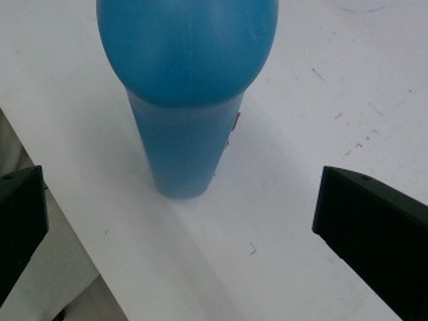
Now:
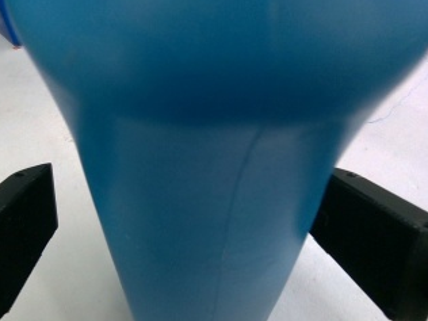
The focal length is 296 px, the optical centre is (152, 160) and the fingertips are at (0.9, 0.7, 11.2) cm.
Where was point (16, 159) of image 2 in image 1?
[50, 37]
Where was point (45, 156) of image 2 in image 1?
[73, 34]
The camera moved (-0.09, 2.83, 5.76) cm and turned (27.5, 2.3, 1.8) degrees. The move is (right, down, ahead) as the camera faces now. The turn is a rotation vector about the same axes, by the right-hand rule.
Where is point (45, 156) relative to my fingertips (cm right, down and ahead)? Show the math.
Match in image 1: (73, 34)
Lens distortion: small
Without the rotation = (73, 34) rotated by (-27.5, -2.3, -1.8) degrees = (65, 185)
Parallax in y = 185 - 156 = 29 px
Pixels from centre = 185 - 160 = 25 px
Depth = (focal length × move down - pixels from centre × move ahead) / parallax = (296 × 2.83 - 25 × 5.76) / 29 = (837.68 - 144) / 29 = 693.68 / 29 = 23.9 cm
Right of the camera = (x - centre x) × depth / focal length = (45 - 152) × 23.9 / 296 = -8.6 cm
Down from the camera = (y - centre y) × depth / focal length = (156 - 160) × 23.9 / 296 = -0.3 cm
Offset = (right, down, depth) - fingertips = (-8.6, -0.3, 23.9) - (0.9, 0.7, 11.2) = (-9.5, -1.0, 12.7) cm
Would closing now pinch that exact spot? no
